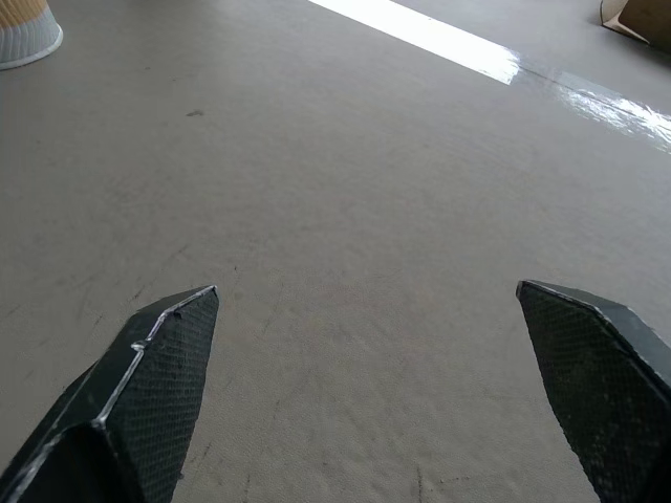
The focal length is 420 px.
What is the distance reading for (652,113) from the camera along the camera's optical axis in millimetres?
286

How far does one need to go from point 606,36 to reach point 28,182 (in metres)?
0.459

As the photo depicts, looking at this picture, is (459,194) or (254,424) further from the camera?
(459,194)

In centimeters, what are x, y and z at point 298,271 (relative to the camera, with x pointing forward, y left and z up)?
(16.7, 1.3, -0.8)

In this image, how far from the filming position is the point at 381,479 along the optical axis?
4.85 inches

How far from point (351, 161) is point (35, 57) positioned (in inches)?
7.71

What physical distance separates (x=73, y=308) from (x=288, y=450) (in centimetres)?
9.1

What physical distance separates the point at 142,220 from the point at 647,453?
6.94 inches

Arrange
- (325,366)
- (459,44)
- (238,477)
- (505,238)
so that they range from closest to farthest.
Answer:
1. (238,477)
2. (325,366)
3. (505,238)
4. (459,44)

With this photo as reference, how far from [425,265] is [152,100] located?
0.173 meters

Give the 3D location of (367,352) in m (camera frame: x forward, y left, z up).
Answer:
(0.149, -0.013, -0.036)

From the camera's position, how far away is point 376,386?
0.141 m

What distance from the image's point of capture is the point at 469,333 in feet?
0.517

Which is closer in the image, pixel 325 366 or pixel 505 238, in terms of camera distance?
pixel 325 366

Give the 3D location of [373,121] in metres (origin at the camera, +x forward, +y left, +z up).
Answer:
(0.239, -0.024, 0.076)

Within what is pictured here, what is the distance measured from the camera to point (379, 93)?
0.259 metres

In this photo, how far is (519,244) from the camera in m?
0.190

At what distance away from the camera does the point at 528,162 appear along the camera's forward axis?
0.754 ft

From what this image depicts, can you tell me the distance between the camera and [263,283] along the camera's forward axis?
0.532ft

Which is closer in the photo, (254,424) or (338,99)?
(254,424)

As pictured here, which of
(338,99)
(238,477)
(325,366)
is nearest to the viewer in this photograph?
(238,477)

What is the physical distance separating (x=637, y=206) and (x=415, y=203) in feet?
0.400

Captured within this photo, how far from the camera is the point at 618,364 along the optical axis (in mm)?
66
